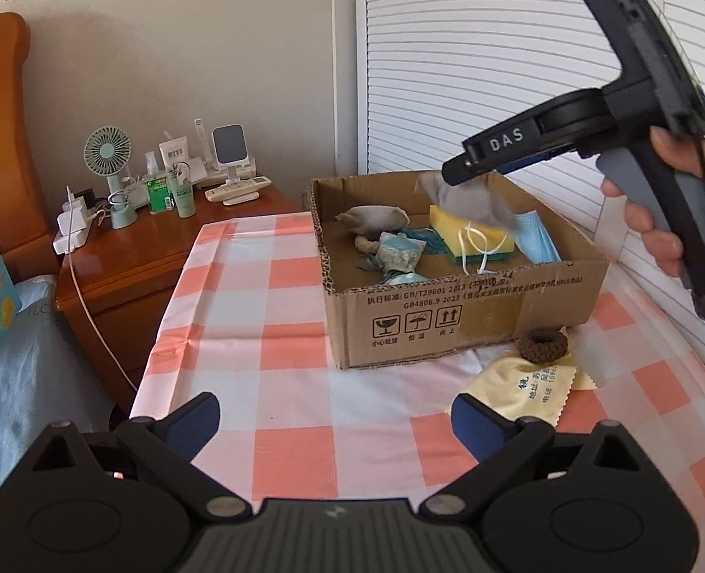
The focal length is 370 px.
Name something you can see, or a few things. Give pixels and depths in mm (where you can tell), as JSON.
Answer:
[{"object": "checked tablecloth", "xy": [288, 332], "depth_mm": 325}, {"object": "yellow sponge", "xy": [470, 227]}, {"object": "yellow wipe", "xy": [526, 383], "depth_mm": 238}, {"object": "brown scrunchie", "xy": [542, 345], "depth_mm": 266}, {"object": "grey pouch", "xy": [376, 218], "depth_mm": 386}, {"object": "blue face mask", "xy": [535, 238], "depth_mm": 286}]

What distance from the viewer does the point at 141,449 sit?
0.236 feet

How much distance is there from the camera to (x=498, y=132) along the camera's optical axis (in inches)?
6.54

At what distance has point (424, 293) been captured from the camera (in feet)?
0.83

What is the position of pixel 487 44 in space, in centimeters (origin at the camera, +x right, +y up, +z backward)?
(25.5, 45.3, -55.7)

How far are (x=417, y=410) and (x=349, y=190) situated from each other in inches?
11.52

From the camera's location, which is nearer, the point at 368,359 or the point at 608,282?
the point at 368,359

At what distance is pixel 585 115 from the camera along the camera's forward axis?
0.13 m

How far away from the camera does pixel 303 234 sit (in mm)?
470

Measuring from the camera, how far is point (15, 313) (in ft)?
1.47

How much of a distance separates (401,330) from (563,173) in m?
0.47

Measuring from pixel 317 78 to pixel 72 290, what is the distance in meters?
0.81

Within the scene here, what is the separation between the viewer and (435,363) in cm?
29.4

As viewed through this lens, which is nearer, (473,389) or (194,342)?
(473,389)

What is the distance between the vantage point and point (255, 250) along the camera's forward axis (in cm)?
44.0

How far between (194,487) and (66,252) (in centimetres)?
74.1

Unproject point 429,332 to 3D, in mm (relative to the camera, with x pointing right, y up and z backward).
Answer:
(58, -34, -278)

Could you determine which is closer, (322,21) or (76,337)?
(76,337)
